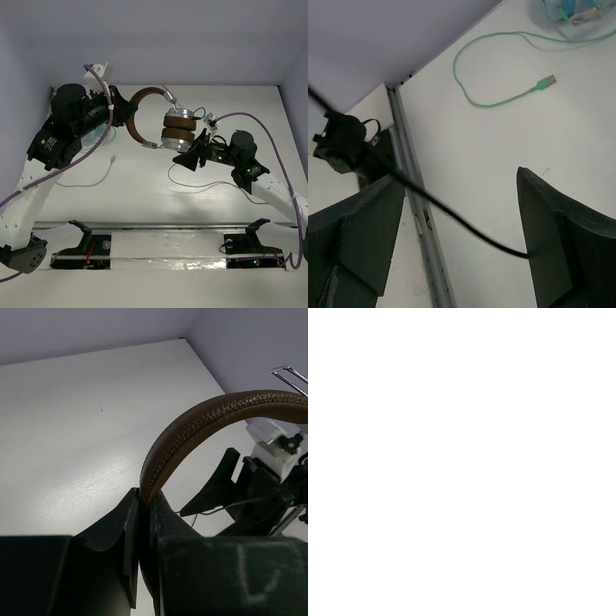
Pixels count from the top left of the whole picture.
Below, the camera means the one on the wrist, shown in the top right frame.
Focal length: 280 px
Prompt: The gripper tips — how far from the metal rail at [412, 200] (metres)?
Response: 0.359 metres.

